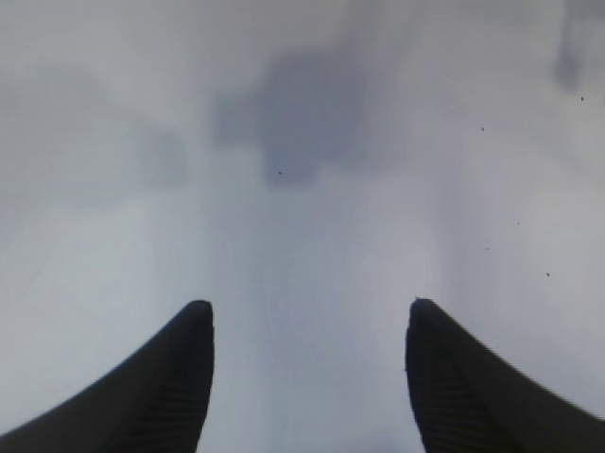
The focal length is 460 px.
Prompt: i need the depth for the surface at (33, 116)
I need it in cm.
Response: 20.8

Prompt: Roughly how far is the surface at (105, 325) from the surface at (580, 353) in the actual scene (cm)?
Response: 27.8

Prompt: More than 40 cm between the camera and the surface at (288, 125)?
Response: No.

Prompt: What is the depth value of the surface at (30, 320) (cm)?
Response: 21.9

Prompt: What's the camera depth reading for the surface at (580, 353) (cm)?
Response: 29.1

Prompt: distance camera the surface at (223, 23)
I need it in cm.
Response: 22.0

